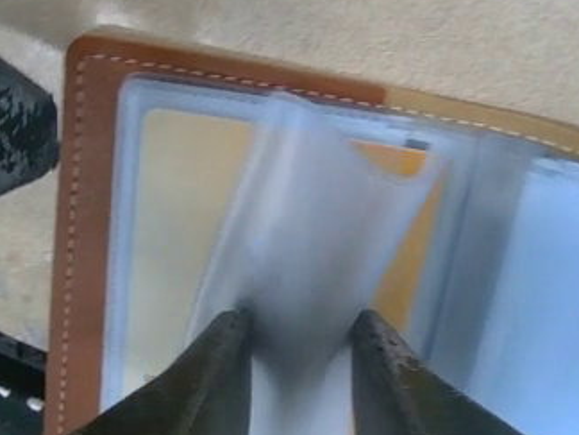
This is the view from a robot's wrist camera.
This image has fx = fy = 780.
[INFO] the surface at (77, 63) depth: 0.141 m
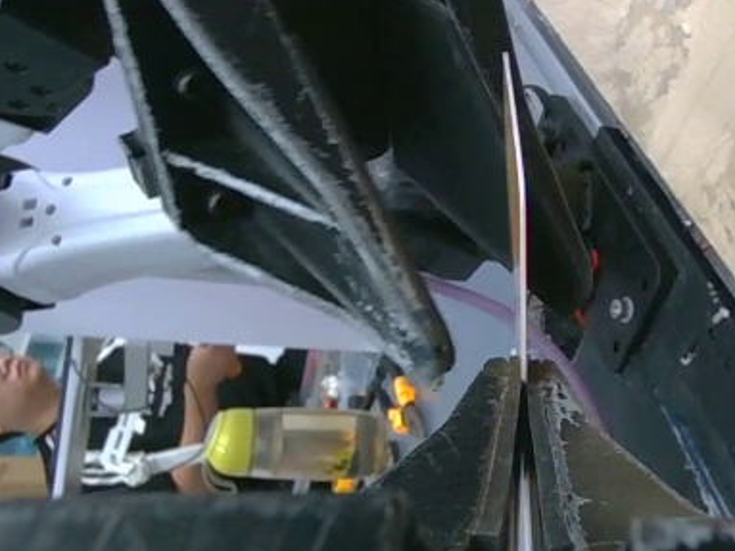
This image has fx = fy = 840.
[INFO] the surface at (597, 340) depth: 0.436 m
